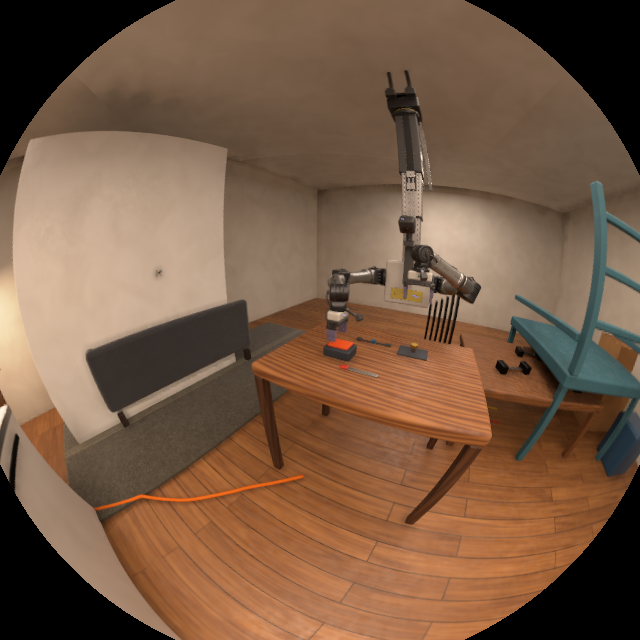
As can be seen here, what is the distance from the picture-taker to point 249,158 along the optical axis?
2.466m

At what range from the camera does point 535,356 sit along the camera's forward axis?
111.2 centimetres

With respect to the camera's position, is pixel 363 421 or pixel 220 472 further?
pixel 363 421

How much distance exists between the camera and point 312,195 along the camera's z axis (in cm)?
439.0

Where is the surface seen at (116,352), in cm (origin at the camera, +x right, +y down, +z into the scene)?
(-146.7, 23.4, 100.9)

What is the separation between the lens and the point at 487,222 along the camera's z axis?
2.885m

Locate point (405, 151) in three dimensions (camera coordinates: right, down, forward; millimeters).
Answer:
(544, -1072, 967)

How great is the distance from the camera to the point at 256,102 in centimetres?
115.5

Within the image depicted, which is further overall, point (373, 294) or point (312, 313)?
point (373, 294)

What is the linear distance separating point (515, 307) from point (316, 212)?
4.979 m

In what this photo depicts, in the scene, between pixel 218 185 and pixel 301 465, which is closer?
pixel 301 465

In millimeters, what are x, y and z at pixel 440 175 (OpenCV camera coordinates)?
(2095, -2513, 2653)

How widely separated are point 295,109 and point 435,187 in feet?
10.538

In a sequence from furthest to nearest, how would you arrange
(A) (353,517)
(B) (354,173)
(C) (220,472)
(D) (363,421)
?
(B) (354,173) > (D) (363,421) > (C) (220,472) > (A) (353,517)

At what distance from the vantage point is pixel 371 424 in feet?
4.715

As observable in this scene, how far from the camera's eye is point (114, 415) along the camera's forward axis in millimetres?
1017

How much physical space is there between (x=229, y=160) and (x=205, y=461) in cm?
368.6

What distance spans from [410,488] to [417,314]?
376.6 centimetres

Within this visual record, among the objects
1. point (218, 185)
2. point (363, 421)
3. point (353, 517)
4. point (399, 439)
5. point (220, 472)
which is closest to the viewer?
point (353, 517)

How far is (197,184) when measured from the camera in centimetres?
138.4

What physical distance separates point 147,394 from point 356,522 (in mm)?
1741

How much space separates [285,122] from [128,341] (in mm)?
2597

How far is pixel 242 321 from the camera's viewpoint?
6.939 feet
